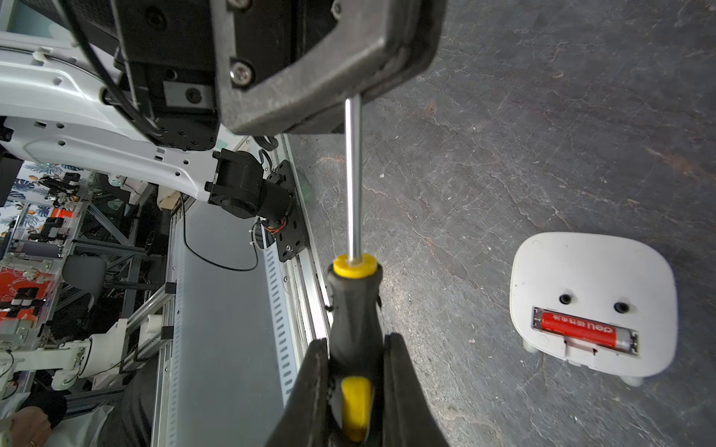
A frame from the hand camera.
sideways offset the alarm vs gripper
Answer in inches. right: 6.9
Tell me the along-axis distance from the gripper's tips to the battery. Answer in inches. Leave out the unit. 2.7
Should the jaws be shifted right to match up with the battery? Write 1 for yes and 0 for no. 1
Estimate the distance between the camera and the alarm. Answer in inches. Leave out the unit. 7.2
